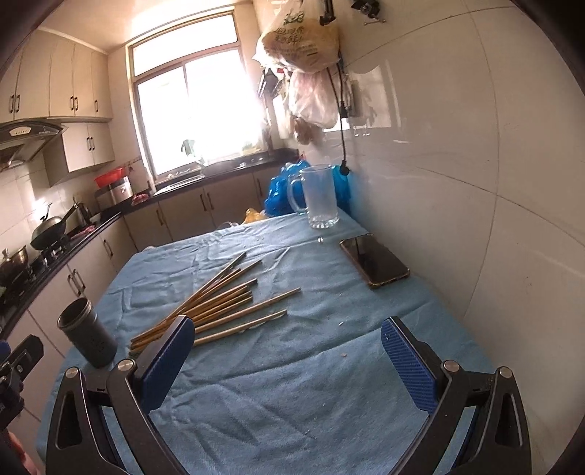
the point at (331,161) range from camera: 35.0 in
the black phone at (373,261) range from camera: 15.2 in
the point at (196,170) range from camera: 74.1 in
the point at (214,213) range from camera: 61.0 in
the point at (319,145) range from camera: 38.0 in
